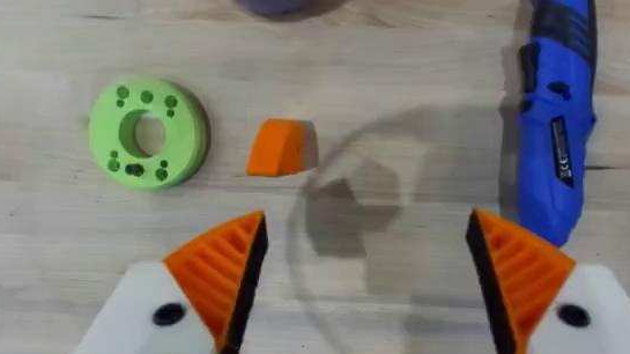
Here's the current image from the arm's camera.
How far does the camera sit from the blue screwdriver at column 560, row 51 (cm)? It's 30.1 centimeters away.
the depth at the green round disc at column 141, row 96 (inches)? 13.0 inches from the camera.
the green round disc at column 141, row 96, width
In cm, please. Looks like 9.1 centimeters.
